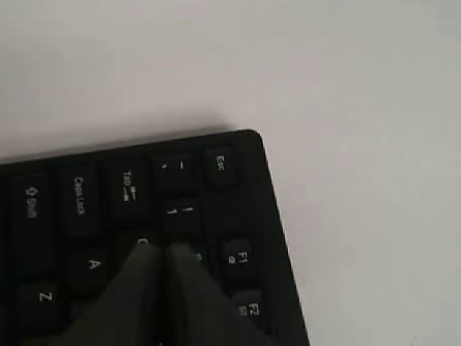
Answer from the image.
Along the approach direction, how far must the gripper still advance to reach the keyboard at (26, 239)?
[A] 72 millimetres [B] 33 millimetres [C] 49 millimetres
[A] 72 millimetres
how far ahead along the gripper direction is the key at (79, 182)
[A] 164 millimetres [B] 86 millimetres [C] 45 millimetres
[B] 86 millimetres
Follow the gripper's pointing line: does it get within 31 millimetres of the keyboard at (26, 239)?
[A] Yes [B] No
[B] No
quick check: the key at (79, 182) left or right of the tool tip
[A] right [B] left
[B] left
